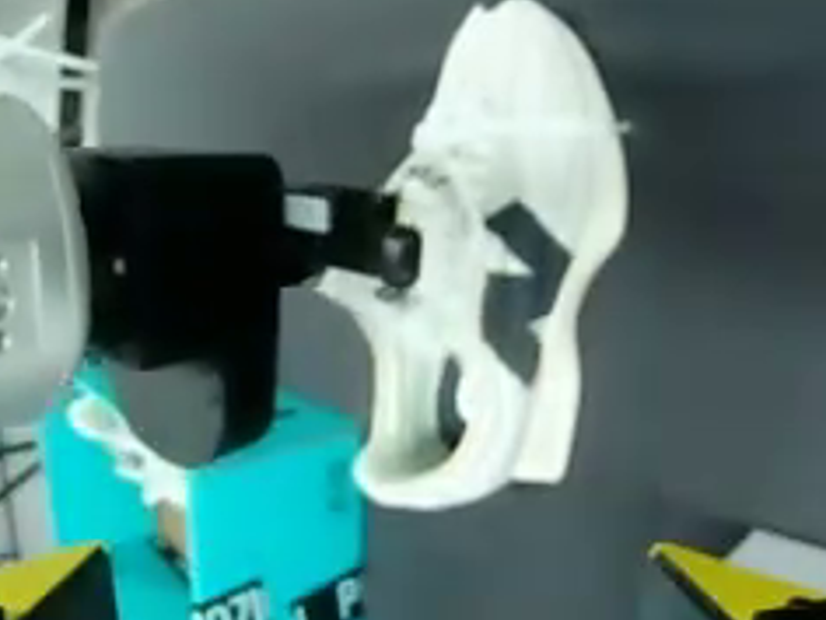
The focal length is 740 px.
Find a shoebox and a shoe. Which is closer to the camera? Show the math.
Shoebox: at (236, 555), depth ≈ 50.3 cm
Shoe: at (509, 187), depth ≈ 38.2 cm
Compare the depths: 38.2 < 50.3
Closer: shoe
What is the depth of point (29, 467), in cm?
306.9
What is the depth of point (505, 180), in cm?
38.2
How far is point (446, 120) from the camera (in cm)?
39.9
